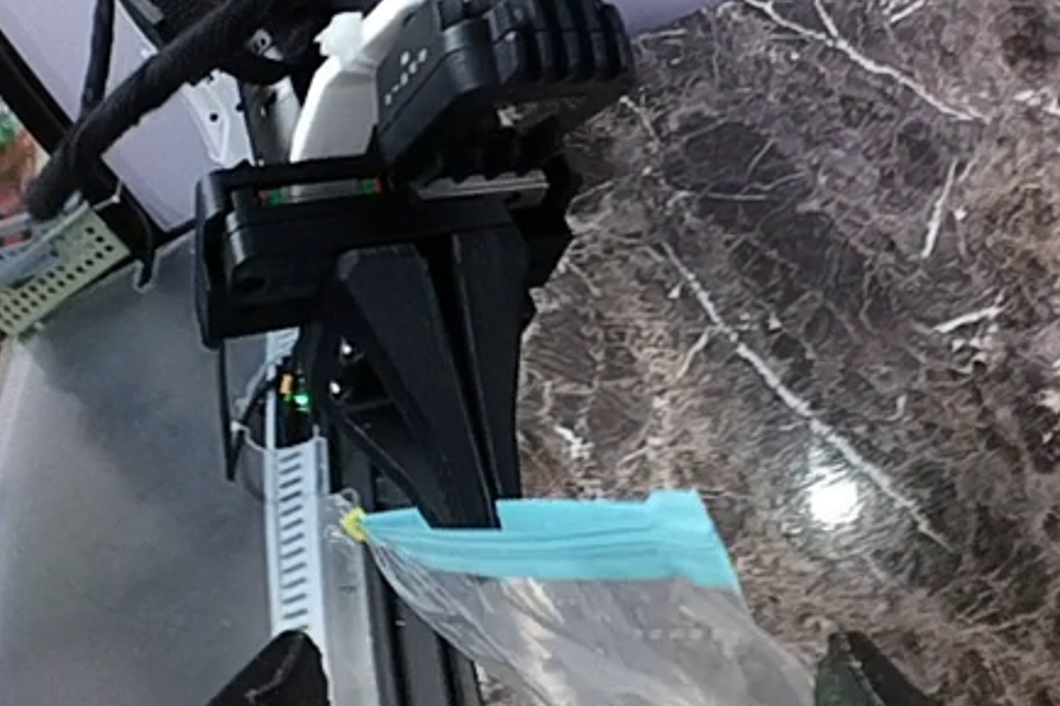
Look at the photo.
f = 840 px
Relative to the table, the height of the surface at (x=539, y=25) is 32.9 cm.
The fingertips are 29.4 cm off the table.
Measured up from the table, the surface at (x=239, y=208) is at 30.3 cm.
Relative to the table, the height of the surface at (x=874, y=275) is 0.0 cm.
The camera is 39.1 cm above the table.
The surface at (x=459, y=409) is 25.2 cm above the table.
